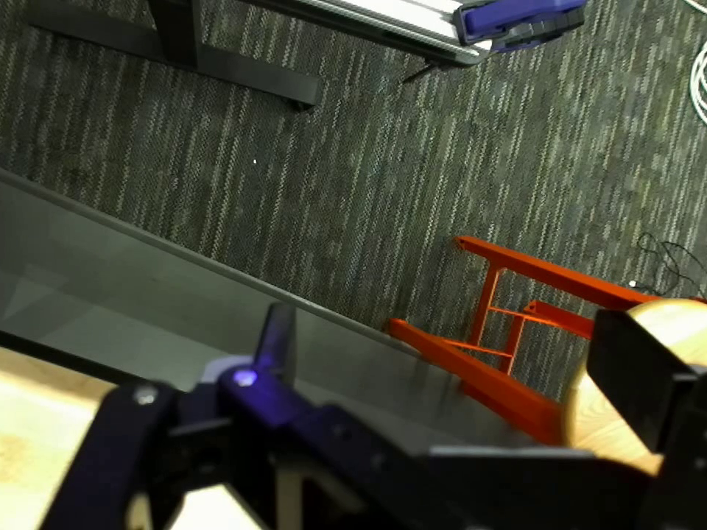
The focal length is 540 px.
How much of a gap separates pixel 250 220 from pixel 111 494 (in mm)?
1249

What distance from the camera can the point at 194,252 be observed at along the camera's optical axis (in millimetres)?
1282

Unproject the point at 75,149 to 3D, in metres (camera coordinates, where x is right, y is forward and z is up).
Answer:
(-0.616, 1.190, 0.256)

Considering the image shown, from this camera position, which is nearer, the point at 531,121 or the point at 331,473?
the point at 331,473

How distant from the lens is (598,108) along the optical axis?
1515mm

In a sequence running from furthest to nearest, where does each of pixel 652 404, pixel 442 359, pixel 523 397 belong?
pixel 442 359
pixel 523 397
pixel 652 404

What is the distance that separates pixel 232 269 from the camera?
1309mm

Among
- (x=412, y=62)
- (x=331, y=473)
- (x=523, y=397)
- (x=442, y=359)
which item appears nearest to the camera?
(x=331, y=473)

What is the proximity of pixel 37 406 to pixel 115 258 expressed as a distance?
36.97 inches

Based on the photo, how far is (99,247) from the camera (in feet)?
3.785

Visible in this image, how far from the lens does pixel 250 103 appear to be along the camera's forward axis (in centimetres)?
127.1

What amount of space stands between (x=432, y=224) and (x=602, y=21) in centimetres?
73.5

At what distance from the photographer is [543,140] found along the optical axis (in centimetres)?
148.3

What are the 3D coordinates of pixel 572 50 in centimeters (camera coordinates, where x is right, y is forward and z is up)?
(59.4, 147.4, 58.3)

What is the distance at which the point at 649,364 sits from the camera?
0.132m

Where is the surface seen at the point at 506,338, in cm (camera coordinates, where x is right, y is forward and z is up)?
(41.6, 147.8, -20.0)

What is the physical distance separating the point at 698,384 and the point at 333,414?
0.268 feet

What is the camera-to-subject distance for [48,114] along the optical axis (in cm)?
117.0

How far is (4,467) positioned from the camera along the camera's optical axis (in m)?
0.276

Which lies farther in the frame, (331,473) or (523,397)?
(523,397)

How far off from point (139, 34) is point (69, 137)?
0.274m

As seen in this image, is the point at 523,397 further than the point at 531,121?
No

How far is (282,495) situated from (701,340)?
870 mm
